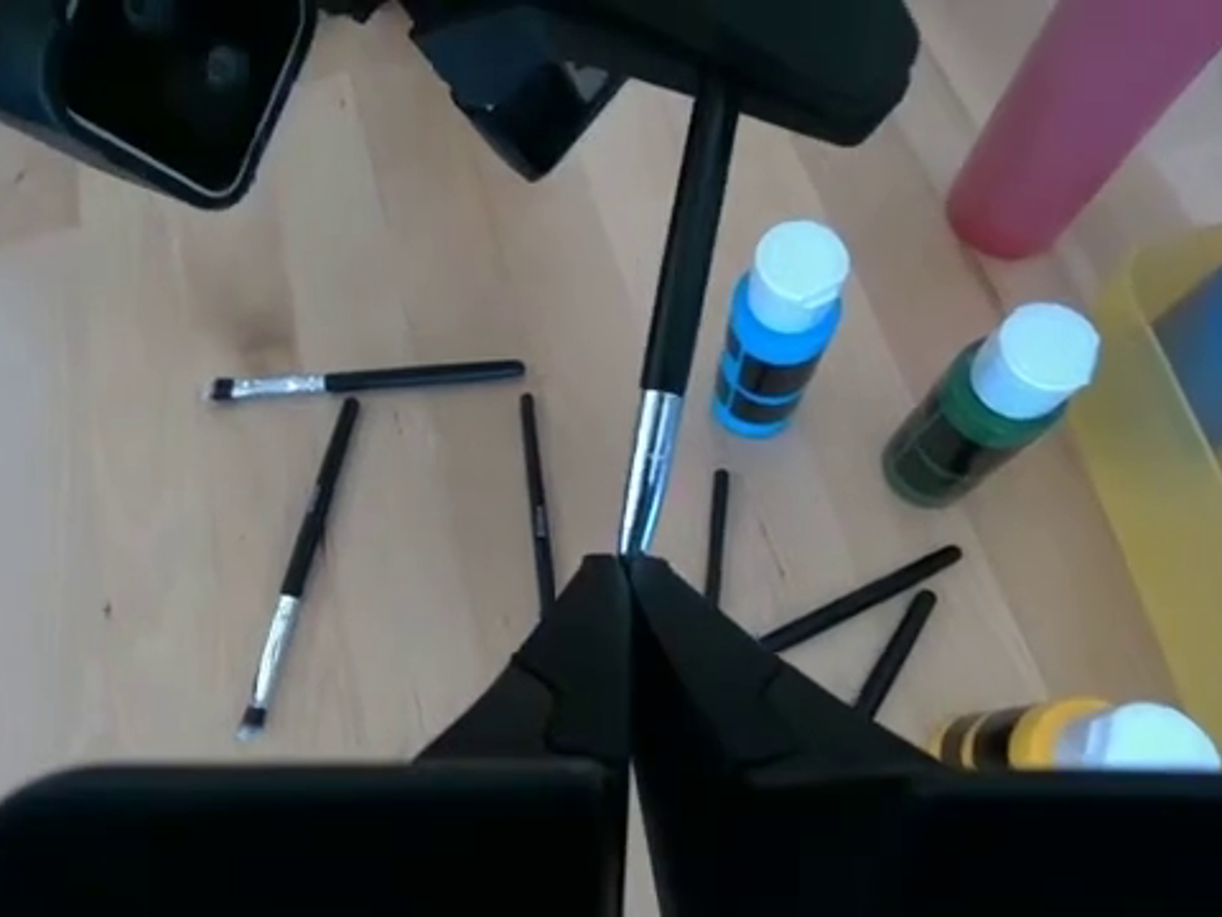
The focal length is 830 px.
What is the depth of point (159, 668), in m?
0.310
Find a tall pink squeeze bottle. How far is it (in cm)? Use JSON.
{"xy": [1118, 59], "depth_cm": 25.2}
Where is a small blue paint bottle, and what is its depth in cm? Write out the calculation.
Pixel: (790, 291)
Edges: (731, 319), (831, 340)
Size in pixels = sqrt((831 - 731)^2 + (340 - 319)^2) = 102 px
Real size ≈ 3.1 cm
Depth = focal length * real size / size in pixels = 830 * 3.1 / 102 = 25.2 cm
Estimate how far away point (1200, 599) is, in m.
0.260
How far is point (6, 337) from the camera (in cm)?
36.9
